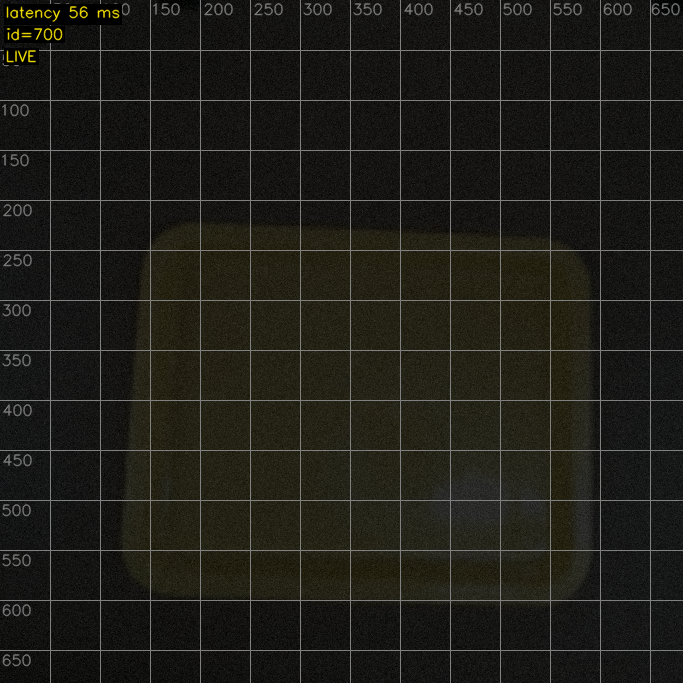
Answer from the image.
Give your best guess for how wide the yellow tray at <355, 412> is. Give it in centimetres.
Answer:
roughly 33.9cm
